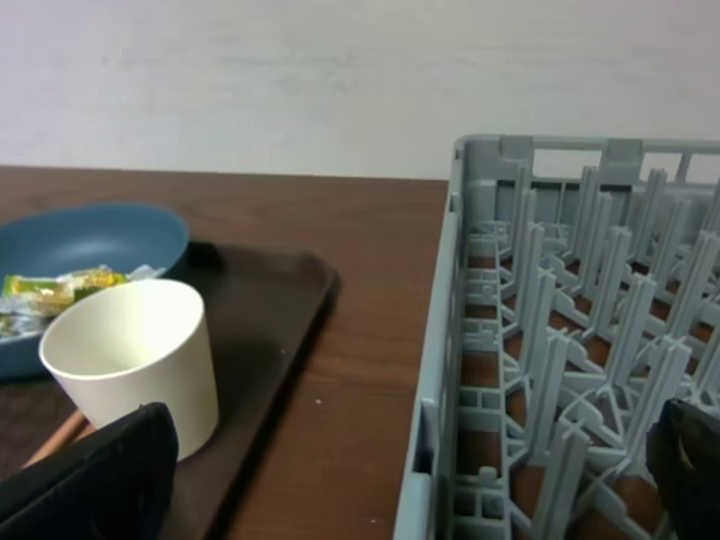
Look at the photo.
Which way to the white cup at [125, 345] from the tool tip, left or right?
(A) left
(B) right
A
Which way to the bowl at [120, 237] from the tool tip, left or right?
(A) right
(B) left
B
Compute the distance along the gripper's forward axis from the finger tips to the bowl at [120, 237].
(A) 33.6 cm
(B) 24.0 cm
A
Ignoring left-right and up-down, how far ahead of the fingers along the gripper's axis is the white cup at [125, 345]?
(A) 10.4 cm
(B) 15.7 cm
B
